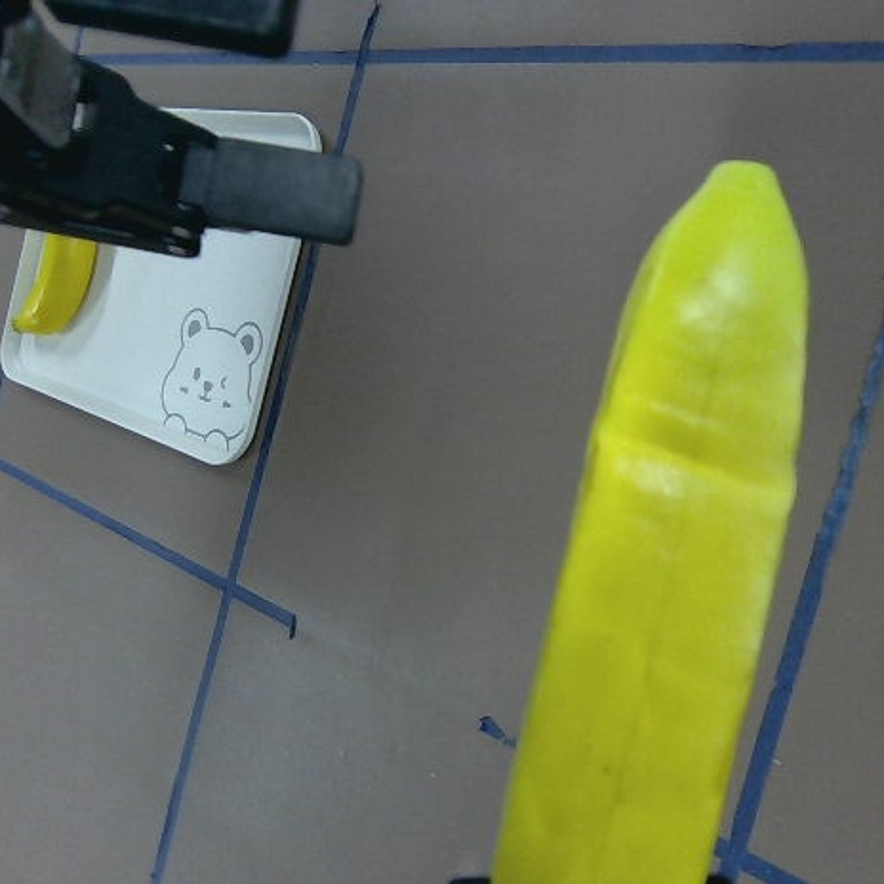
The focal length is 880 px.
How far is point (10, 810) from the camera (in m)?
0.785
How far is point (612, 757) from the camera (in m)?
0.144
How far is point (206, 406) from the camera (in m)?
0.687
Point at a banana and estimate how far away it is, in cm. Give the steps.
Location: (671, 561)
Endpoints: (571, 525), (775, 573)
Size in the image = √((775 − 571)² + (573 − 525)²) = 210 px
Actual size ≈ 3.5 cm
Depth = focal length × actual size / size in the image = 880 × 3.5 / 210 = 14.7 cm
